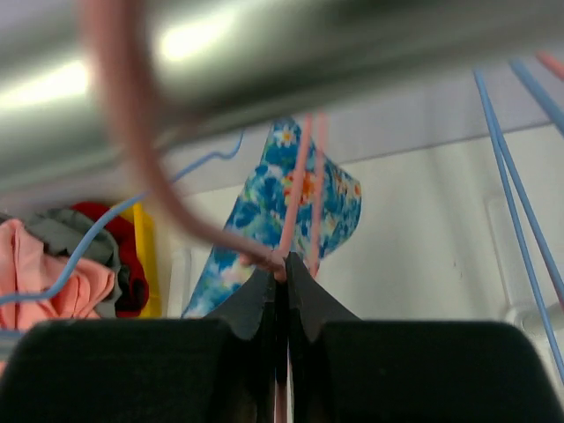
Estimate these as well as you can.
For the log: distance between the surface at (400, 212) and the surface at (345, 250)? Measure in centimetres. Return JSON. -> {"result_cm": 10.9}
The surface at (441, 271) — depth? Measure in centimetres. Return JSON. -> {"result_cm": 50.7}
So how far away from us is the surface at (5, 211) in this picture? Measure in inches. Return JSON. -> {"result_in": 29.2}
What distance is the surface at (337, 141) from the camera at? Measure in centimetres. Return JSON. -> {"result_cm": 55.8}
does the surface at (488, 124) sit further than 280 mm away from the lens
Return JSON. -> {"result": true}
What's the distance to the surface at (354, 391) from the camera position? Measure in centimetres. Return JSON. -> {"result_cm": 3.0}
